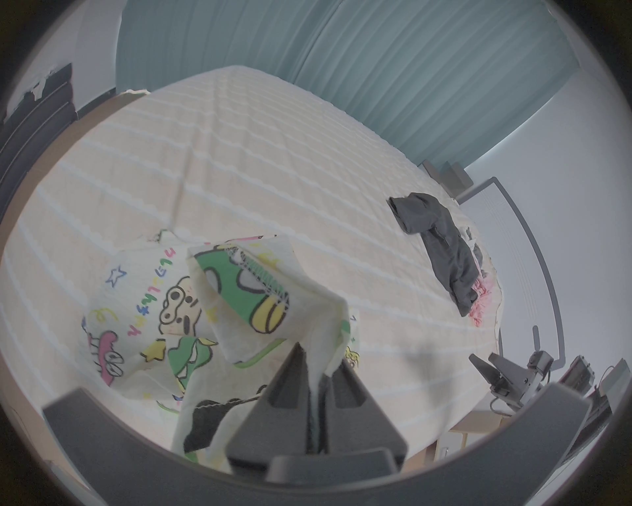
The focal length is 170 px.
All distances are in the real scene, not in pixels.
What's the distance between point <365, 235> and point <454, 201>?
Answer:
154.5 centimeters
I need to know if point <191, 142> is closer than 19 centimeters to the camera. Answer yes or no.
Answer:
no
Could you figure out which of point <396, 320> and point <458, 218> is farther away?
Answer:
point <458, 218>
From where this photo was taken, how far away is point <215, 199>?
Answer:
24.3 centimeters
